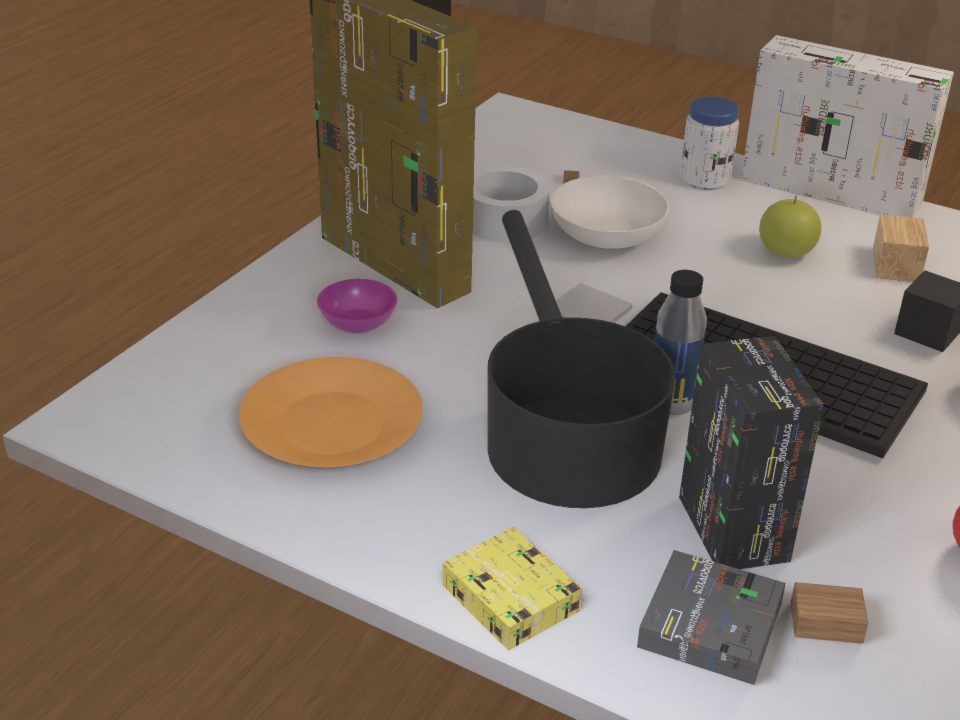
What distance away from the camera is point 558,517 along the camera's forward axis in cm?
117.9

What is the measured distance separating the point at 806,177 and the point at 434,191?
0.55 metres

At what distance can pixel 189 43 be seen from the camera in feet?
14.39

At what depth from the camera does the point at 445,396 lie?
1323 millimetres

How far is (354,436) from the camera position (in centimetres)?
126.1

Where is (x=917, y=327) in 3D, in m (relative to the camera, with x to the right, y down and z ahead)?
(0.465, -0.035, 1.412)

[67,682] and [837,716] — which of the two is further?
[67,682]

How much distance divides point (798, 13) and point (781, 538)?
11.046 ft

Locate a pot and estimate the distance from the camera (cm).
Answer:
[578, 391], 131.5 cm

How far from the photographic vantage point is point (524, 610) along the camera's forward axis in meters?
1.05

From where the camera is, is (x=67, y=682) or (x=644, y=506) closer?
(x=644, y=506)

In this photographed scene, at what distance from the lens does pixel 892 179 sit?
162.2 centimetres

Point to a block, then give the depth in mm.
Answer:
(900,248), 1502 mm

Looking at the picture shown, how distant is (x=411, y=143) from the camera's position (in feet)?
4.51

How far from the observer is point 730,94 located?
4144 mm

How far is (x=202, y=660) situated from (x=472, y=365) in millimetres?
1063

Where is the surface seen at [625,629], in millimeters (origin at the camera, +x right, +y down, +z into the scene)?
(117, 217, 1070)

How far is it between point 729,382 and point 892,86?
0.67 meters
